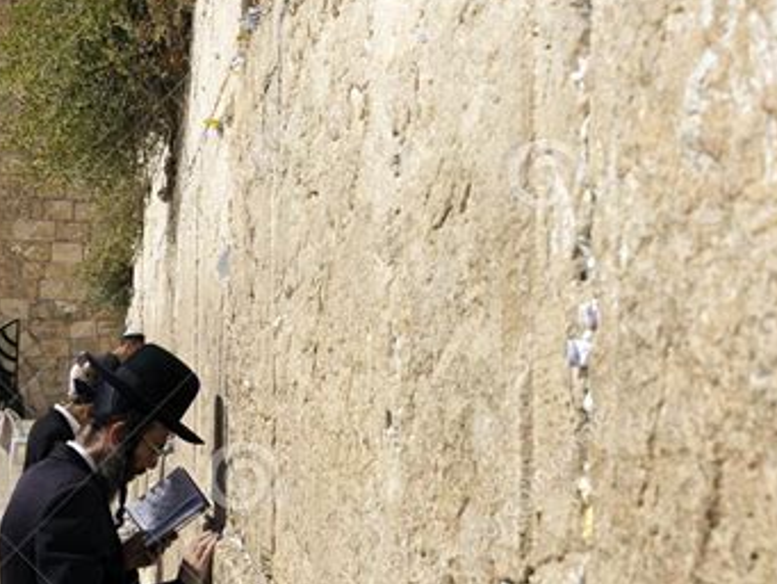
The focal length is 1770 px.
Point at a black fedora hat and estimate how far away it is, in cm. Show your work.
Pixel: (151, 386)
Edge pixels: (92, 357), (201, 439)
Apparent size = √((201 − 92)² + (439 − 357)²) = 136 px
Real size ≈ 35.3 cm
Depth = focal length × real size / apparent size = 1770 × 35.3 / 136 = 459.4 cm
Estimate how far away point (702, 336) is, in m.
2.192
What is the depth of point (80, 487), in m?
4.394
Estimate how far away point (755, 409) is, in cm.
212.3
